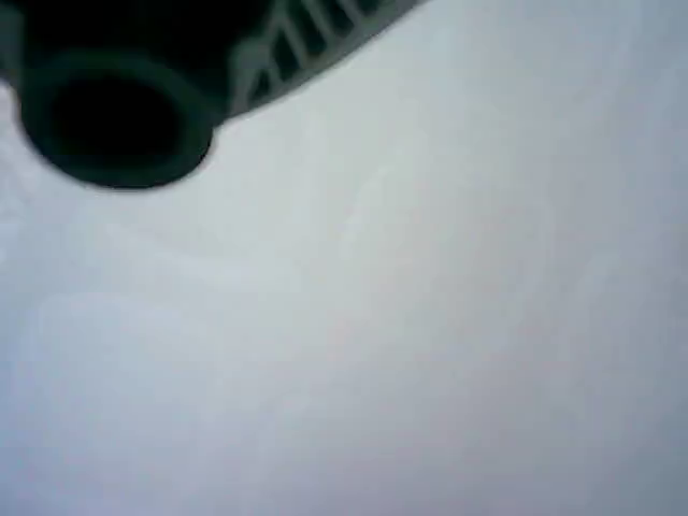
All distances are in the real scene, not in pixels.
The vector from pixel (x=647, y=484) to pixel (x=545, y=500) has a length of six centimetres.
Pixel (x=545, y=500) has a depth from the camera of twenty-nine centimetres.
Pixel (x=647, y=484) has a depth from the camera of thirty centimetres.
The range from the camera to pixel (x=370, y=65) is thirty centimetres.
